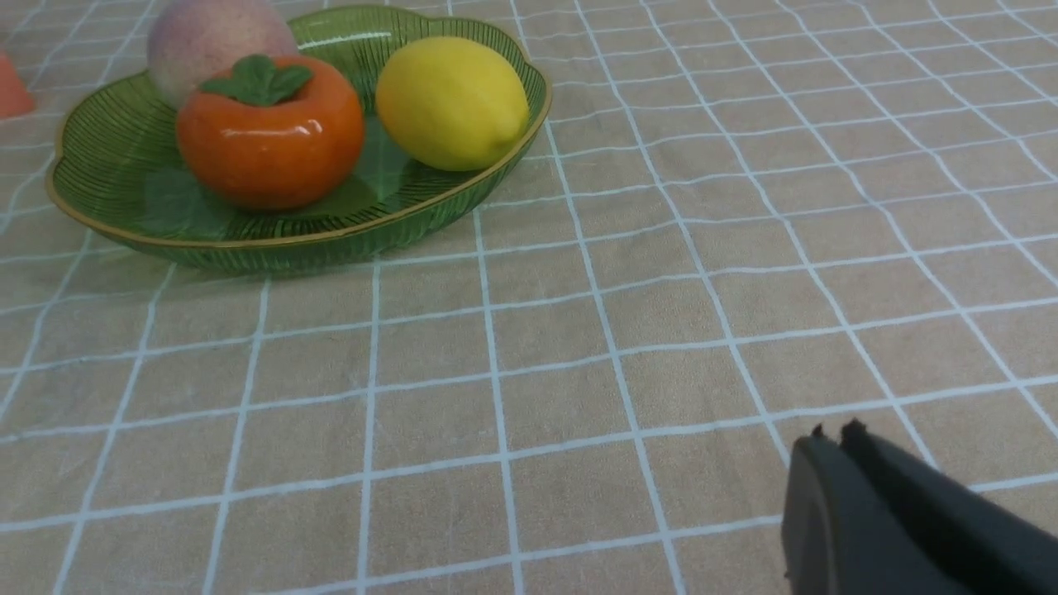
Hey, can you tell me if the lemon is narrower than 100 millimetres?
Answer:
yes
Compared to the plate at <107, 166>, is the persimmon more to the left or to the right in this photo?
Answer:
right
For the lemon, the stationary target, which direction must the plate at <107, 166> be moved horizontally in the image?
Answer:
right
